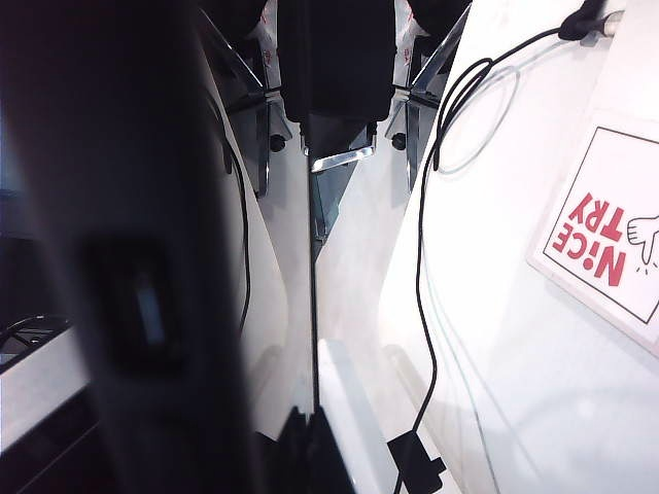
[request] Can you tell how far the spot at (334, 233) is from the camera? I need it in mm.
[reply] 2783 mm.
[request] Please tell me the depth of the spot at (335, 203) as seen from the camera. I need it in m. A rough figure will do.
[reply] 2.77 m.
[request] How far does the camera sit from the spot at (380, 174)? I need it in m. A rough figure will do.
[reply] 2.16 m.
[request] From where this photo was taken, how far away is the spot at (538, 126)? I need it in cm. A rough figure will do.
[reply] 33 cm.
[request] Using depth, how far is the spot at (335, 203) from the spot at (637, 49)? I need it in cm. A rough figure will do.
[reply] 255 cm.
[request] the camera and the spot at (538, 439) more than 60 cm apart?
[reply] No.
